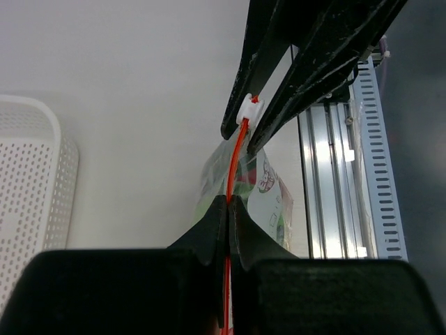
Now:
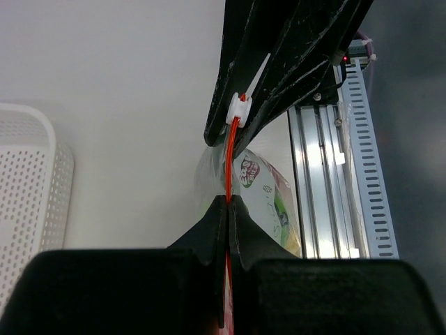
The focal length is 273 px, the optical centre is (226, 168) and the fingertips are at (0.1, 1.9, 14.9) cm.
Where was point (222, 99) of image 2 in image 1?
[242, 92]
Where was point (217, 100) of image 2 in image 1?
[236, 92]
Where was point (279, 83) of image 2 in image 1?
[307, 80]
